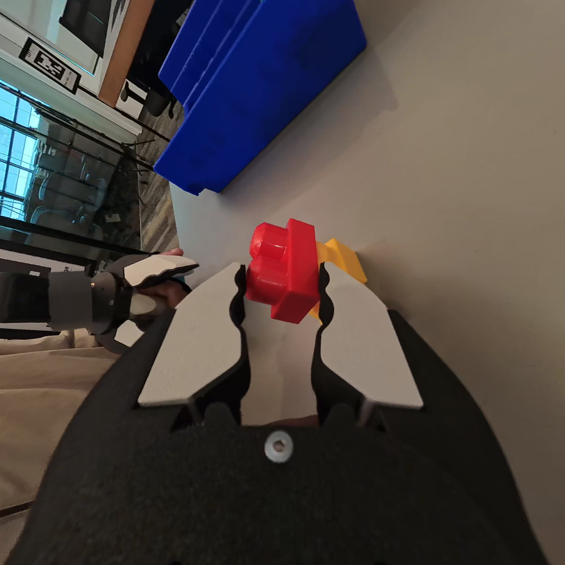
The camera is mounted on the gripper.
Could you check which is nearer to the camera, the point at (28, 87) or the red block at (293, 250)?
red block at (293, 250)
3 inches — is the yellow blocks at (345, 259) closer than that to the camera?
no
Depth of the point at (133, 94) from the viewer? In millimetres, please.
1773
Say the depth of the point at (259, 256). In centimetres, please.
13.9
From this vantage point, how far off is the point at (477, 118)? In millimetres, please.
168
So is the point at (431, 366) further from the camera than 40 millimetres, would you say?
yes
